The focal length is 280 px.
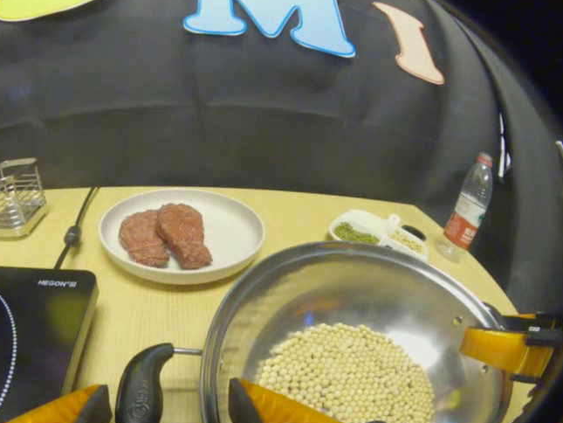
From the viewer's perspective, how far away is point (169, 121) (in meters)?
0.49

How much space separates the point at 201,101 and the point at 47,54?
328mm

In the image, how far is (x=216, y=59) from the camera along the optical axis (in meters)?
0.46

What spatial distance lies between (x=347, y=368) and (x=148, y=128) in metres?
0.54

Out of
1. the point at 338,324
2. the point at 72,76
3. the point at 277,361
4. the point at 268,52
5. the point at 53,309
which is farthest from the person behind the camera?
the point at 268,52

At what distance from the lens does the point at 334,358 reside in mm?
225

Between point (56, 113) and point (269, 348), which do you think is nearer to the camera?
point (269, 348)

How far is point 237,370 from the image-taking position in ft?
0.58

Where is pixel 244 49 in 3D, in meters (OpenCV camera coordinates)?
(-0.031, -0.364, 0.470)

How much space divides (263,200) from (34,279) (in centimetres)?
42.6

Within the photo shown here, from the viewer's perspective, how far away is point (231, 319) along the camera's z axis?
0.16 m

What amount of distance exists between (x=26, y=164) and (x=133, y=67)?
283mm

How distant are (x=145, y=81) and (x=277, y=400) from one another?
55.8 cm

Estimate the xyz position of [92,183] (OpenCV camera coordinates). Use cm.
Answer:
(-38.0, -8.1, 48.2)

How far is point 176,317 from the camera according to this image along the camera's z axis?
23.8 cm

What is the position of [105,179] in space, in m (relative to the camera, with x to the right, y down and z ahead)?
(-0.353, -0.087, 0.490)

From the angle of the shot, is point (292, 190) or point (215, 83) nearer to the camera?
point (215, 83)

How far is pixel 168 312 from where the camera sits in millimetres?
240

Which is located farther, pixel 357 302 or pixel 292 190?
pixel 292 190

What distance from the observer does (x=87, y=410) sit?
71mm

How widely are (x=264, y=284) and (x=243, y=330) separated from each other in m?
0.04

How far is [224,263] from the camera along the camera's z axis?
1.059 feet

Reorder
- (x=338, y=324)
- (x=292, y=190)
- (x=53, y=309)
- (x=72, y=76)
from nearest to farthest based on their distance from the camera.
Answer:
(x=53, y=309), (x=338, y=324), (x=72, y=76), (x=292, y=190)
